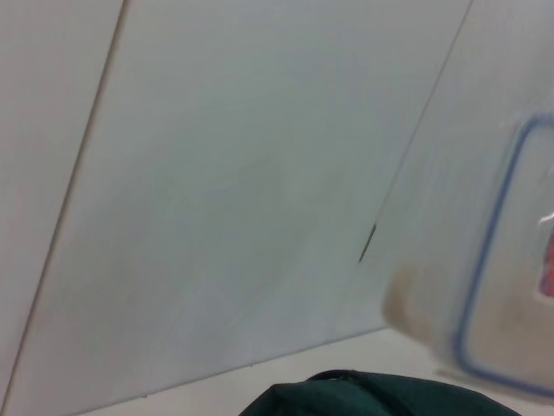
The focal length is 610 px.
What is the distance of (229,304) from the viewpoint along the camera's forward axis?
1.641 feet

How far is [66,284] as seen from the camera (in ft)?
1.166

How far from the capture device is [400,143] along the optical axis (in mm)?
607

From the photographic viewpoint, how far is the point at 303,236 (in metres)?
0.543

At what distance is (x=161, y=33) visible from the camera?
1.076 feet

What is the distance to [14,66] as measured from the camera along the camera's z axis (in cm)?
27.5

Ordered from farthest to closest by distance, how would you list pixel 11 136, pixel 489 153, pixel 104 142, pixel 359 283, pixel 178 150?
1. pixel 489 153
2. pixel 359 283
3. pixel 178 150
4. pixel 104 142
5. pixel 11 136

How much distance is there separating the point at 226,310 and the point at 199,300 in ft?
0.138

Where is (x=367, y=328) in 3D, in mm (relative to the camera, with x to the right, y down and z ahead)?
(113, 151, 772)

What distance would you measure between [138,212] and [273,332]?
0.253 metres

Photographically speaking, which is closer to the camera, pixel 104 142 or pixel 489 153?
pixel 104 142

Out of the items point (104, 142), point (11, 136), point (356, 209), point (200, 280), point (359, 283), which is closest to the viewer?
point (11, 136)

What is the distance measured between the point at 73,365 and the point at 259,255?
0.170 m

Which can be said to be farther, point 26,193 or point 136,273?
point 136,273

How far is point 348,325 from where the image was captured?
717mm

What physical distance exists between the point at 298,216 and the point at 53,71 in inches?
10.68

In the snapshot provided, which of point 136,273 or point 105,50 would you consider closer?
point 105,50

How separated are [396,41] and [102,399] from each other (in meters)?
0.362

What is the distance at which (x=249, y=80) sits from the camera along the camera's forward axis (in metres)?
0.397

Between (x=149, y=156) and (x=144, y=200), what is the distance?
0.096 ft

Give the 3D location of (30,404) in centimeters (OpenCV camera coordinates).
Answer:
(-15.1, 12.1, 37.9)

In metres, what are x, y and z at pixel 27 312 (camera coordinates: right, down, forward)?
(-0.139, 0.059, 0.343)

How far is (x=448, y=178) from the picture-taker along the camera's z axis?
75.2cm
